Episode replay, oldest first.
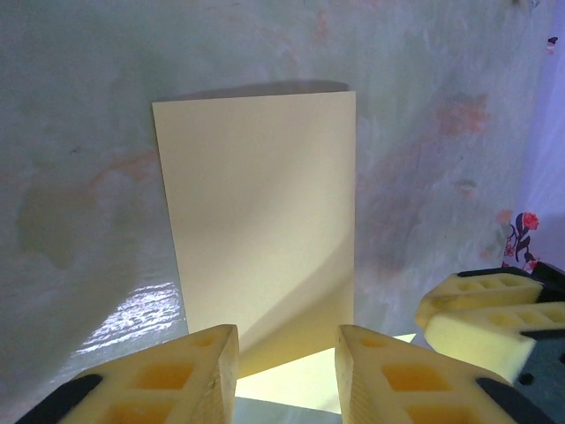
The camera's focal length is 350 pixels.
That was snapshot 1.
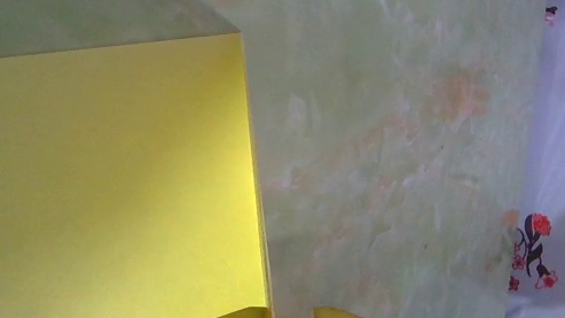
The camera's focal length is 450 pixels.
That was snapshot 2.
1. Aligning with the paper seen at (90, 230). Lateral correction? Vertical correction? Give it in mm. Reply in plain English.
About 51 mm to the left and 1 mm up.
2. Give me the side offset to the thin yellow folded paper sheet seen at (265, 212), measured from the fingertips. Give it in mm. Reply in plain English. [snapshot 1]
9 mm to the left, approximately.
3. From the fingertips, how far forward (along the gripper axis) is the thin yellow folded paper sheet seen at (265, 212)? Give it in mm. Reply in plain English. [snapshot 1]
The thin yellow folded paper sheet seen at (265, 212): 49 mm.
